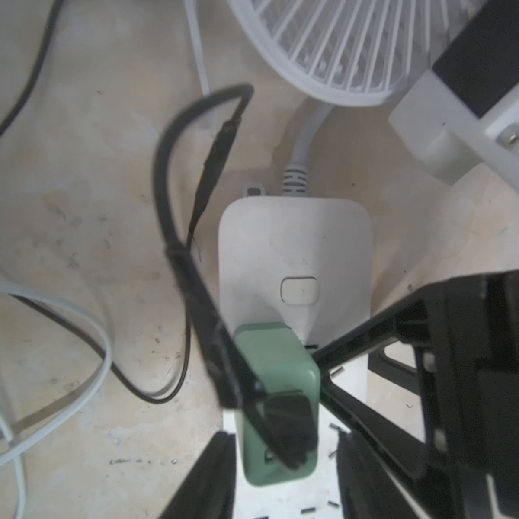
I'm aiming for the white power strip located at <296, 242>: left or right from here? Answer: Right, no doubt.
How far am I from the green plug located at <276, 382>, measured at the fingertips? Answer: 1.8 cm in a straight line.
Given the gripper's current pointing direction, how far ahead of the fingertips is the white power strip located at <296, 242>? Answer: Still 5.1 cm.
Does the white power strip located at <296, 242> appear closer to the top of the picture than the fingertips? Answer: Yes.
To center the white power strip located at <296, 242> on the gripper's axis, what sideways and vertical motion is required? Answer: Move the gripper 1.0 cm to the right and 4.0 cm up.
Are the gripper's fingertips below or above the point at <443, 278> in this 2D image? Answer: In the 2D image, the gripper's fingertips are below the point at <443, 278>.
